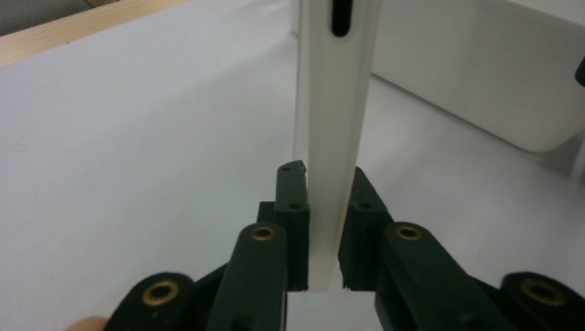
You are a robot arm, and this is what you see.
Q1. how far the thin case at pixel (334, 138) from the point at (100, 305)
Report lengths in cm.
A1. 15.5 cm

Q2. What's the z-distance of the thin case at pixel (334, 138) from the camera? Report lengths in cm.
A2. 6.7 cm

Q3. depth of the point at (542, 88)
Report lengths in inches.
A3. 7.6 in

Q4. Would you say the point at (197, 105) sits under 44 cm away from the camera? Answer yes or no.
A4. yes

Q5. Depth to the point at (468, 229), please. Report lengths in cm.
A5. 19.0 cm

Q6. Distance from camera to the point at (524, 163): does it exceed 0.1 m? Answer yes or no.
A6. yes

